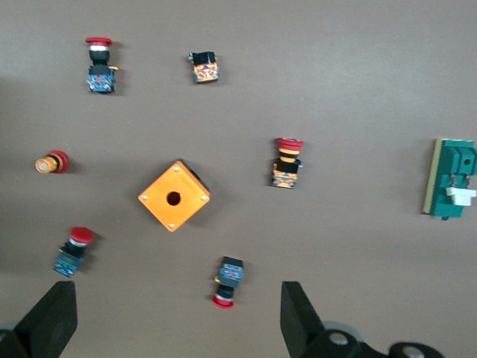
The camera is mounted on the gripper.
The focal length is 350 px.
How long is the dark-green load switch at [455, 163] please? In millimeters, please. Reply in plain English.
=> It's 121 mm long.
